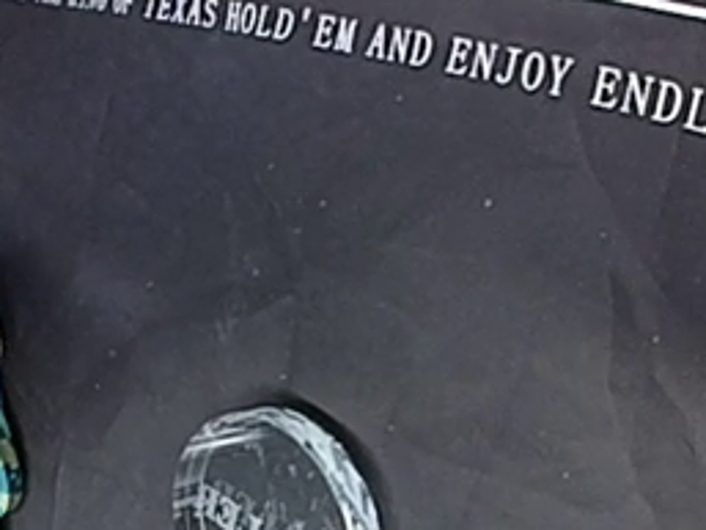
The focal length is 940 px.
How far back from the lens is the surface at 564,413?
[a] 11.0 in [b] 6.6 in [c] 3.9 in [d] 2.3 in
b
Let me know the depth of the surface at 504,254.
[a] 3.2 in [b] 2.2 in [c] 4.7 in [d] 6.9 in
d
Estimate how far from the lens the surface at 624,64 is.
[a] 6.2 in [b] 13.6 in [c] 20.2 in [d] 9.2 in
a
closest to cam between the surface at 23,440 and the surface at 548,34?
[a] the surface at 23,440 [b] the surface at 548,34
b
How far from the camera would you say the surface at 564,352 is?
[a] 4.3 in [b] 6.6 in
b
